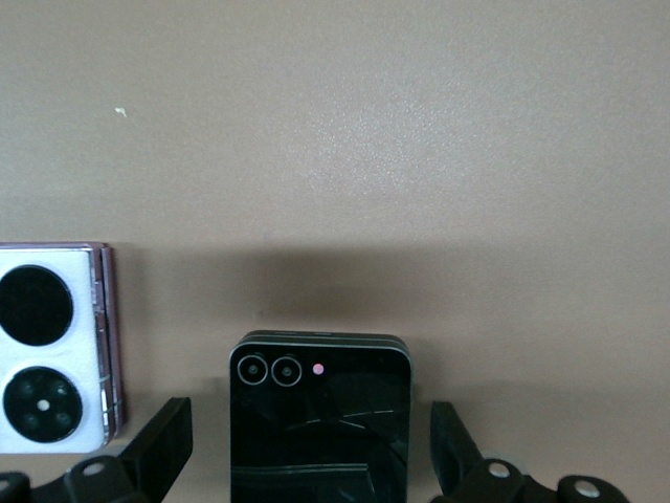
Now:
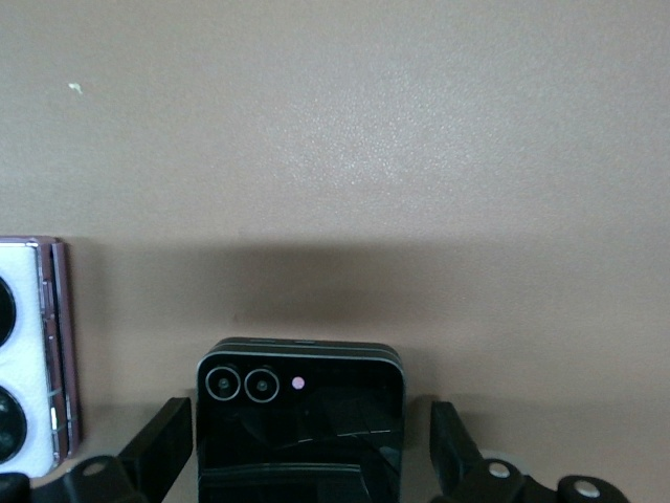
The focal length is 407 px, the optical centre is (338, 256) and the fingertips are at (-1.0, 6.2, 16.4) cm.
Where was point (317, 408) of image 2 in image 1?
[335, 391]
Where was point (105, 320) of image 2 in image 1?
[146, 315]
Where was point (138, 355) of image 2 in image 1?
[175, 346]
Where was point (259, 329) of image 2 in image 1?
[282, 323]
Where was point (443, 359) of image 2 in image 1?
[445, 349]
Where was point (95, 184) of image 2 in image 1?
[137, 196]
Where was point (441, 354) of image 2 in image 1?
[443, 344]
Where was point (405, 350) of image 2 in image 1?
[412, 340]
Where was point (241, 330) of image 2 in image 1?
[266, 324]
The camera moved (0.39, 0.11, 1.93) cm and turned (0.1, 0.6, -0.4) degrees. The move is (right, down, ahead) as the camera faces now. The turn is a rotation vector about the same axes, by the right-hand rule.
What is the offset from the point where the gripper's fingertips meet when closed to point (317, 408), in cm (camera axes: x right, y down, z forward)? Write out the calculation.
Same point in image 1: (335, 391)
Lens distortion: small
With the camera's turn undone = (335, 391) rotated by (-0.1, -0.6, 0.4) degrees = (330, 392)
Shift in y = 392 - 408 = -16 px
Pixels from centre = 392 - 256 = 136 px
Depth = (focal length * move down - pixels from centre * move ahead) / shift = (407 * 0.11 - 136 * 1.93) / (-16) = (44.77 - 262.48) / (-16) = -217.71 / (-16) = 13.6 cm
Right of the camera = (x - centre x) * depth / focal length = (317 - 338) * 13.6 / 407 = -0.7 cm
Down from the camera = (y - centre y) * depth / focal length = (408 - 256) * 13.6 / 407 = 5.1 cm
From the fingertips = (right, down, depth) - fingertips = (-0.7, 5.1, 13.6) - (-1.0, 6.2, 16.4) = (0.3, -1.1, -2.8) cm
If I closed now, would that point be between the fingertips? maybe
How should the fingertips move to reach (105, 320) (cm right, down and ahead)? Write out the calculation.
Same point in image 1: (146, 315)
Lens distortion: small
With the camera's turn undone = (146, 315) rotated by (-0.1, -0.6, 0.4) degrees = (140, 315)
Shift in x = 140 - 105 = 35 px
Pixels from centre = 140 - 338 = -198 px
Depth = (focal length * move right - pixels from centre * move ahead) / shift = (407 * 0.39 - (-198) * 1.93) / 35 = (158.73 - (-382.14)) / 35 = 540.87 / 35 = 15.5 cm
Right of the camera = (x - centre x) * depth / focal length = (105 - 338) * 15.5 / 407 = -8.9 cm
Down from the camera = (y - centre y) * depth / focal length = (320 - 256) * 15.5 / 407 = 2.4 cm
From the fingertips = (right, down, depth) - fingertips = (-8.9, 2.4, 15.5) - (-1.0, 6.2, 16.4) = (-7.9, -3.8, -0.9) cm
If I closed now, would that point be between the fingertips? no
